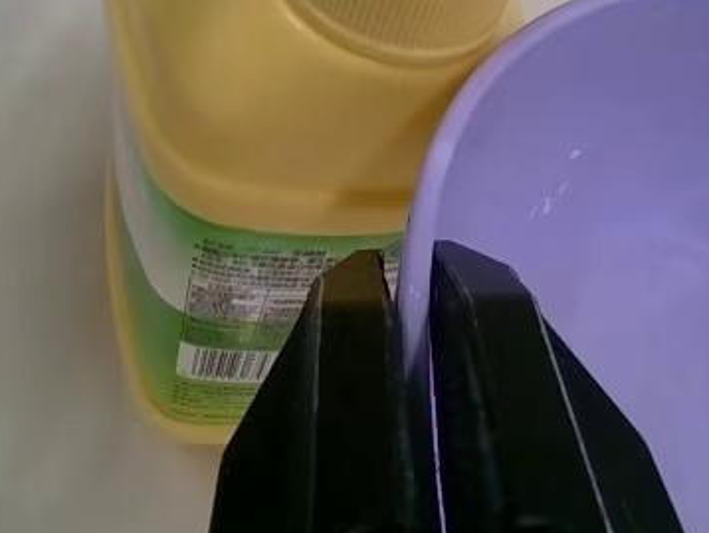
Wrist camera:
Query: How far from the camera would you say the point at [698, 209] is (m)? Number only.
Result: 0.143
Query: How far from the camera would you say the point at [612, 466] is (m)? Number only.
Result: 0.064
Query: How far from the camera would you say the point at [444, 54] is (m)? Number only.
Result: 0.097
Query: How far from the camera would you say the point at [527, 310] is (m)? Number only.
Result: 0.075
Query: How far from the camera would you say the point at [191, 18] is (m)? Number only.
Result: 0.101
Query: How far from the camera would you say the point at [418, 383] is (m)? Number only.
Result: 0.079
